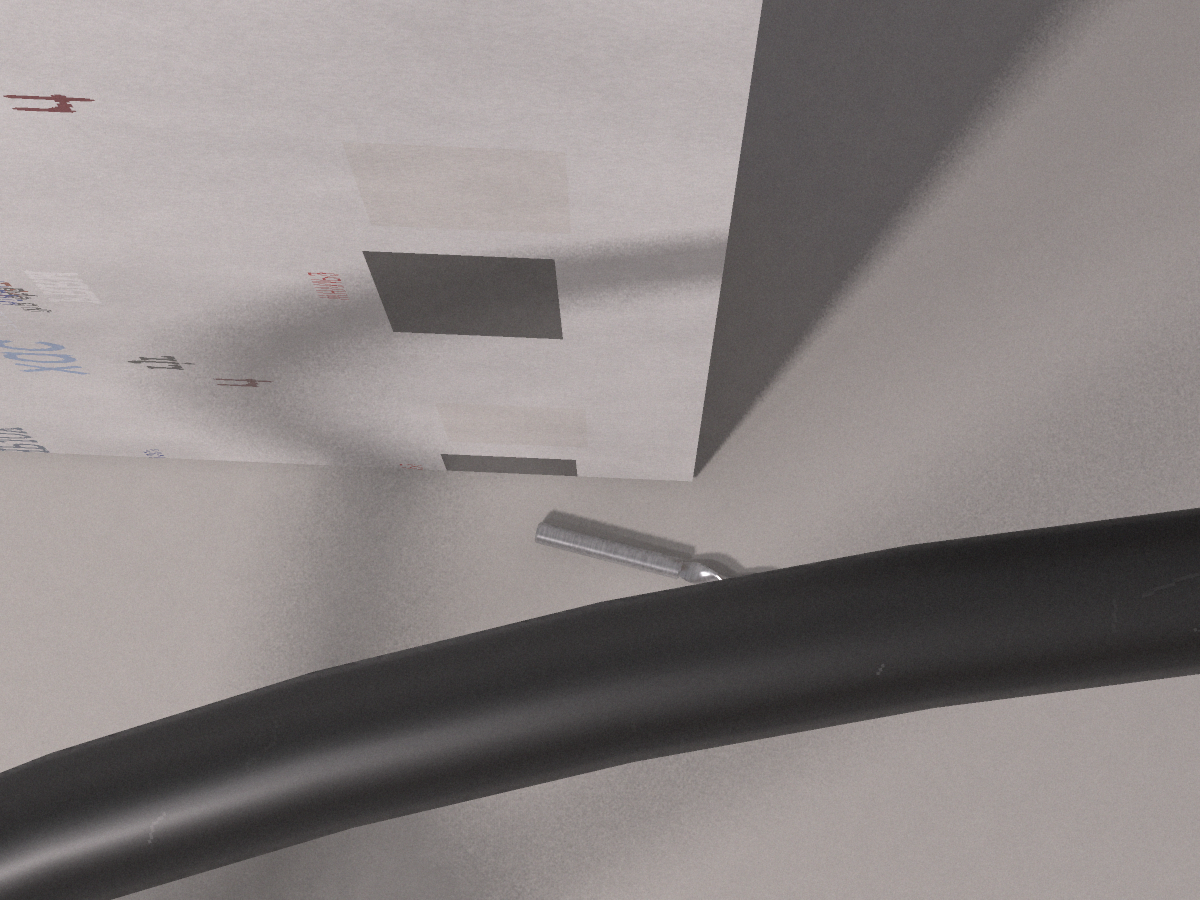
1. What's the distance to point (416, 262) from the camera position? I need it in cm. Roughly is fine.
39 centimeters.
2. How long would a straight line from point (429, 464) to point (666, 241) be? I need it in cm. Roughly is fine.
19 centimeters.
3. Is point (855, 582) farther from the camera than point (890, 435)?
No.
